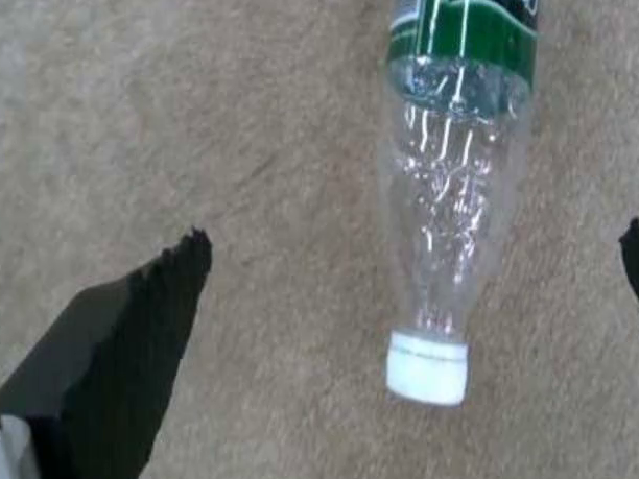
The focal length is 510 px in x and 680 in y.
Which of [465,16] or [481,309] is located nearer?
[465,16]

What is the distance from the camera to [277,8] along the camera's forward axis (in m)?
0.251

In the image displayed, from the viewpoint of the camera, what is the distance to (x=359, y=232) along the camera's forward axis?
0.230 m

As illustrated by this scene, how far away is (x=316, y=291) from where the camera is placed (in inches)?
9.21

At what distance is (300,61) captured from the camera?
0.245m

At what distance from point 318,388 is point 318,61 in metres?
0.114

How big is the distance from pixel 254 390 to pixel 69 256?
0.366 ft

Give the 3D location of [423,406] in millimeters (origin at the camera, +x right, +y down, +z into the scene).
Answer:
(45, 54, 216)

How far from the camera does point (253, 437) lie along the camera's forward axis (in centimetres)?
23.6

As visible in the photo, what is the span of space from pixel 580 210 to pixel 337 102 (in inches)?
4.46

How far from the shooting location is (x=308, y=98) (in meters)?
0.243

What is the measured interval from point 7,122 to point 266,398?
18.1 centimetres

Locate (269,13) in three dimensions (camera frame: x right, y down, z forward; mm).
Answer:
(-23, -82, 252)

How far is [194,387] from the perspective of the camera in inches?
9.68

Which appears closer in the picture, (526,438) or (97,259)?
(526,438)

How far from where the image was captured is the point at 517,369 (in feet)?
0.676

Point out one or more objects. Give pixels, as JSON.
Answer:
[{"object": "clear bottle", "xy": [456, 176]}]

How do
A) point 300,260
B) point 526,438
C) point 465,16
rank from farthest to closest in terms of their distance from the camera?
point 300,260 > point 526,438 > point 465,16
